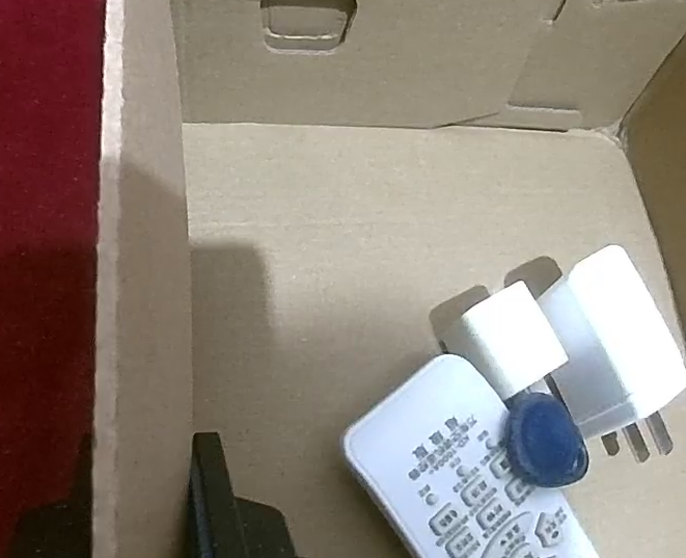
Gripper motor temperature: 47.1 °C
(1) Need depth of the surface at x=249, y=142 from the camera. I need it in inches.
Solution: ~9.0 in
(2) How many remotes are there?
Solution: There is one remote.
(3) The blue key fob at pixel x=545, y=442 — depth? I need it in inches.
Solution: ~6.9 in
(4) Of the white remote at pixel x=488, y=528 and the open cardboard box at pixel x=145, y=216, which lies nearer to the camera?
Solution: The open cardboard box
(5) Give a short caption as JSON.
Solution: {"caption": "A white remote, a round blue object and white plug adapters in a cardboard box"}
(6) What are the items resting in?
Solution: They are resting in an open cardboard box.
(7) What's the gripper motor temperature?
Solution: The gripper motor temperature is 47.1 °C.
